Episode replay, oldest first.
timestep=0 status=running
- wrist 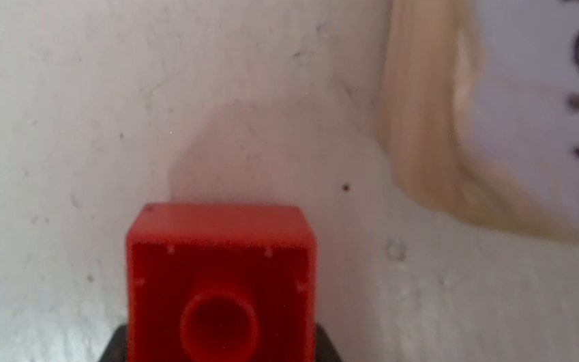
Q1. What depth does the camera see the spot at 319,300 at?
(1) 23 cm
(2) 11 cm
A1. 2

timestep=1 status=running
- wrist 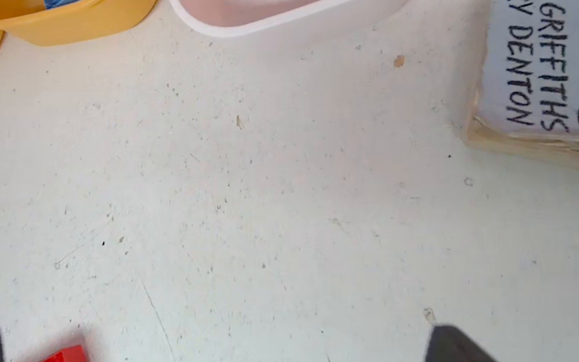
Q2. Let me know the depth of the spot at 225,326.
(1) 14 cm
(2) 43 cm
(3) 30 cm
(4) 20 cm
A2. 3

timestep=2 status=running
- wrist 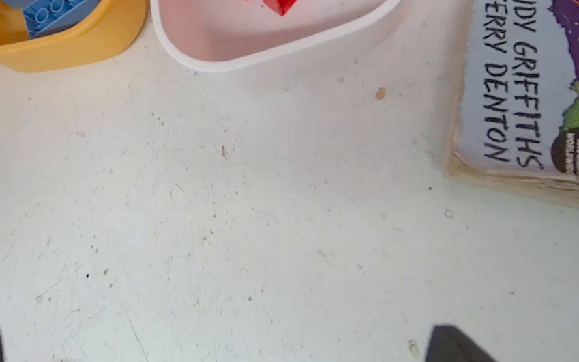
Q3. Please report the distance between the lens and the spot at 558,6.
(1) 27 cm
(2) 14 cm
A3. 1

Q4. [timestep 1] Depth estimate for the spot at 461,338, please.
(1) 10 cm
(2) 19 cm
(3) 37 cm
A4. 1

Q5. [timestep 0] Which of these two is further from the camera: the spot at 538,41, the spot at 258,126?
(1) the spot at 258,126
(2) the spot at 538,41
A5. 1

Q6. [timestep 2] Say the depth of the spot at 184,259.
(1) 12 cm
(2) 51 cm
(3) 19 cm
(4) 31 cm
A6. 4

